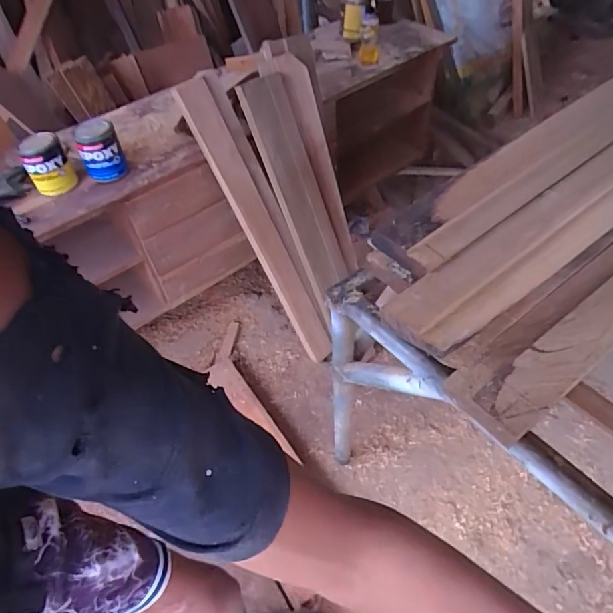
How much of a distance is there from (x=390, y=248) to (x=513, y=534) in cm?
93.7

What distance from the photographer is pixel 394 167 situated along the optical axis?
1851mm

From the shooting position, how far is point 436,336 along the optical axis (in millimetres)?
717

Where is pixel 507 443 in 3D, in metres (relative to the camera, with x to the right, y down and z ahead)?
(0.283, 0.194, 0.687)

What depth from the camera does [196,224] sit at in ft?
4.69

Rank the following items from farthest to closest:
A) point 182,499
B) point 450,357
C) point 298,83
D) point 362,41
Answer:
point 362,41, point 298,83, point 450,357, point 182,499

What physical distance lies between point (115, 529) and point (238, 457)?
1.729ft

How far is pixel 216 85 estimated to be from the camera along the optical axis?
128.5 cm

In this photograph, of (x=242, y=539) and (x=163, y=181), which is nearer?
(x=242, y=539)

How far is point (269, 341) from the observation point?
1.72 m

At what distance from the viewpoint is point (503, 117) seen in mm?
2389

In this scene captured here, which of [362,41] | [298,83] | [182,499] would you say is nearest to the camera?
[182,499]

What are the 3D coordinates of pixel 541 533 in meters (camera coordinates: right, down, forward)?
(0.628, 0.605, 1.301)

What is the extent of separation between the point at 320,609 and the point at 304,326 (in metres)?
0.81

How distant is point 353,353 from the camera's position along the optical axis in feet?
3.46

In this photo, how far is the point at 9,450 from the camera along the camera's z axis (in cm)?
18.5

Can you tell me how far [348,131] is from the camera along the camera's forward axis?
5.097 ft

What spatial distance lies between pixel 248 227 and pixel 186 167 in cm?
26.7

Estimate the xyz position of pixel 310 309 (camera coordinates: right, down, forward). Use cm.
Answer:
(1.2, 1.0, 158.9)

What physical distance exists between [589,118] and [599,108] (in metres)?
0.04

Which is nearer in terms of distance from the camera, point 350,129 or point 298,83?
point 298,83

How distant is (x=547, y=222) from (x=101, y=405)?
2.795ft

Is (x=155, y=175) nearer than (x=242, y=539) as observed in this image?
No
